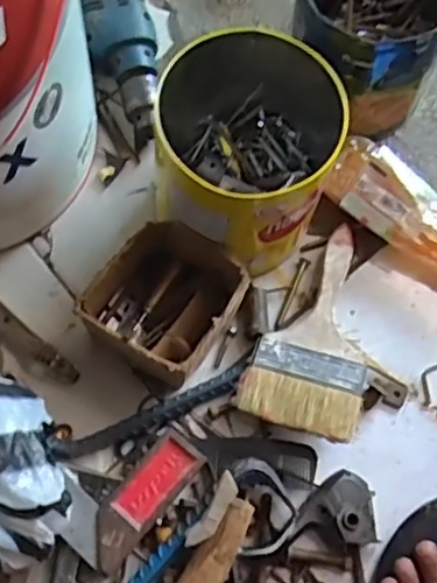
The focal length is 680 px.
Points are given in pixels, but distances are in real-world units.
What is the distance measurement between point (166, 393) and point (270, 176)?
0.713ft

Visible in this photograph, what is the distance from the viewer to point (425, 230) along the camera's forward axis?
24.55 inches

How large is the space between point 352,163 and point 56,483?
14.68 inches

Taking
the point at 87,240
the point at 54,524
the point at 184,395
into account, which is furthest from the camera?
the point at 87,240

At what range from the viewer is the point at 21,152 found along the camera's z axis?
515 mm

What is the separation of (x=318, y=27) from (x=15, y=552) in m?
0.48

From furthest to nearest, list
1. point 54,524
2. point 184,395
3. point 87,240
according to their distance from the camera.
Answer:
point 87,240, point 184,395, point 54,524

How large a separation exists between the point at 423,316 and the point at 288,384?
154mm

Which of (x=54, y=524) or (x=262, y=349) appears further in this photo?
(x=262, y=349)

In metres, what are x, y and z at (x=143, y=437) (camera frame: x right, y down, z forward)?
(-0.064, 0.126, 0.582)

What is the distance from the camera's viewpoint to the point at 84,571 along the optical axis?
0.54 metres

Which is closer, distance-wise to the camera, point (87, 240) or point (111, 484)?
point (111, 484)

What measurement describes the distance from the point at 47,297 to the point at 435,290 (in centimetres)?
36.1

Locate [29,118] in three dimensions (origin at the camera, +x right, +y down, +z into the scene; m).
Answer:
(-0.139, -0.127, 0.493)

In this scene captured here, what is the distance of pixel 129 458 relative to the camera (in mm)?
579

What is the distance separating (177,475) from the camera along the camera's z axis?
1.821ft

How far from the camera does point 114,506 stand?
21.28 inches

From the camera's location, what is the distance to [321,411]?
0.56 metres

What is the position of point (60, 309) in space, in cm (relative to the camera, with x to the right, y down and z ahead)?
(-14.9, 1.7, 63.2)

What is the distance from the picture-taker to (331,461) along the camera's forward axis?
0.59 m

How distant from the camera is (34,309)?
623mm

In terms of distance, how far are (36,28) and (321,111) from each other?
11.12 inches

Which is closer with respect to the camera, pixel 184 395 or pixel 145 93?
pixel 184 395
